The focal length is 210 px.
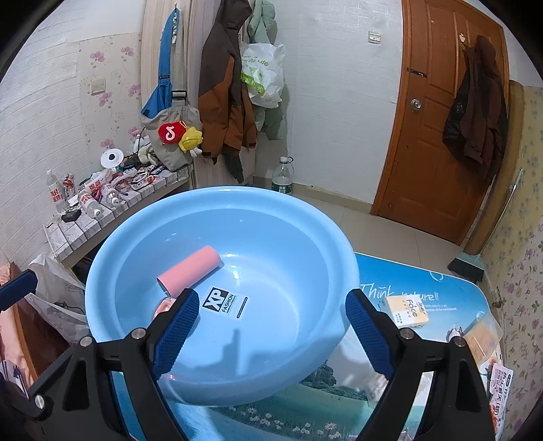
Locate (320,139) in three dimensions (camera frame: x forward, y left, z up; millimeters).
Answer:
(1360, -344, 665)

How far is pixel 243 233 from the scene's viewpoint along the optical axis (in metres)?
0.285

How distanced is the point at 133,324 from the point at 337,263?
20.5cm

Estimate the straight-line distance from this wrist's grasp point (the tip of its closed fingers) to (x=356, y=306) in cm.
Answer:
5.3

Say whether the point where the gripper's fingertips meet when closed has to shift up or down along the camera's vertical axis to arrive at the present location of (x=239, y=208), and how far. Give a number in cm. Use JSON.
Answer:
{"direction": "up", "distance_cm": 6.9}

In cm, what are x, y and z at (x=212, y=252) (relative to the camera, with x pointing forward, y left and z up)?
(26.9, 8.0, -2.7)

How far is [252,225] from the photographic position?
0.918 feet

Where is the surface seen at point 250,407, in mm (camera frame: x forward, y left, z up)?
(142, 20, -163)

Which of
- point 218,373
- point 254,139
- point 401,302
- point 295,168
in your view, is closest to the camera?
point 218,373

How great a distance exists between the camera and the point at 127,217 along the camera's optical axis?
0.710 metres

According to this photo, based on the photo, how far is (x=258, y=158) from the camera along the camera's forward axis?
5.384ft

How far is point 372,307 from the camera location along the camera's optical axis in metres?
0.088

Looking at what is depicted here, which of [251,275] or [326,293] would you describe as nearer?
[326,293]

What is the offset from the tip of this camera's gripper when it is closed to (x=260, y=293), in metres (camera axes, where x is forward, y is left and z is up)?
(0.124, 0.016, -0.040)

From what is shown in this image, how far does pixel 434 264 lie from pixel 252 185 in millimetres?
1552

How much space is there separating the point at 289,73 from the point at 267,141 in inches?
22.75

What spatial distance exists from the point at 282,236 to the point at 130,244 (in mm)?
188

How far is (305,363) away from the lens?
0.101 metres

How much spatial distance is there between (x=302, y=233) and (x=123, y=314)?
0.214 m

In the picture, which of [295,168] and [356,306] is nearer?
[356,306]

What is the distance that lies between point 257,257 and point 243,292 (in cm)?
5.4

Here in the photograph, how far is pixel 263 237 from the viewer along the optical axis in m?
0.278

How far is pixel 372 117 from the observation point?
1.105 m

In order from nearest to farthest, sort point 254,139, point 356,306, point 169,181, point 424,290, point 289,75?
point 356,306 → point 424,290 → point 169,181 → point 254,139 → point 289,75

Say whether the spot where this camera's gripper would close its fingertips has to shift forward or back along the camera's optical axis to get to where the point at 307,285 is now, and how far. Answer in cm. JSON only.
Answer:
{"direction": "forward", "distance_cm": 9.4}

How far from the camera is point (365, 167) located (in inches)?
52.48

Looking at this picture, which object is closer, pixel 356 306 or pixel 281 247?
pixel 356 306
